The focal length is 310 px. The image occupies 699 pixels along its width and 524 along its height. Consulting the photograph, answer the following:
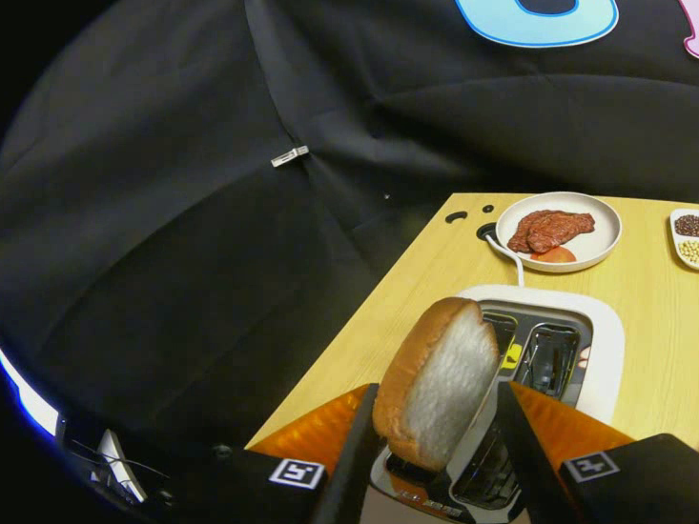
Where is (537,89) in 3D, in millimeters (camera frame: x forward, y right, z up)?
(409, 310, 372)

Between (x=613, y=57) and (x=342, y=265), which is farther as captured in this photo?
(x=342, y=265)

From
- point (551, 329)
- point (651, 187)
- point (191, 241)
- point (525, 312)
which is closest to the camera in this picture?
point (551, 329)

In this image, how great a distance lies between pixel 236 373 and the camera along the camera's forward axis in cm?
74.0

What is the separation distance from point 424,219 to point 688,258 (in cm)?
65.9

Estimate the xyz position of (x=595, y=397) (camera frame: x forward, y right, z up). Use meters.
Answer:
(0.099, 0.108, -0.076)

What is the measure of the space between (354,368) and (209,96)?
2.482ft

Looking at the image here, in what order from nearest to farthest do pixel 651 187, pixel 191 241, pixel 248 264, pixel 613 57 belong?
pixel 613 57 → pixel 651 187 → pixel 191 241 → pixel 248 264

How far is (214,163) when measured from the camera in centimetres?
67.2

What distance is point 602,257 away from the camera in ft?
1.037

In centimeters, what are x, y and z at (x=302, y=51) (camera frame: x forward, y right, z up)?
(63.3, -17.5, 61.2)

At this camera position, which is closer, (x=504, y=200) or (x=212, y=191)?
(x=504, y=200)

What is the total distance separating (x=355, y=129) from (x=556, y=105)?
0.488 metres

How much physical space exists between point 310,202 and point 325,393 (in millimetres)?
632

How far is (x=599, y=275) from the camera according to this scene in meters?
0.314

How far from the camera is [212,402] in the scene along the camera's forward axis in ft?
2.252

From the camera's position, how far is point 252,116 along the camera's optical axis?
0.709 m

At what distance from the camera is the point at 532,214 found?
1.516 feet

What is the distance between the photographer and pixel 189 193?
64.4cm

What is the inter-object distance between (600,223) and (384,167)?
0.547m

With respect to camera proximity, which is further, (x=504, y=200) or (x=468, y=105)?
(x=504, y=200)

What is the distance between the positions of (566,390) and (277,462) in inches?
5.18

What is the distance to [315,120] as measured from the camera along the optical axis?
0.757m
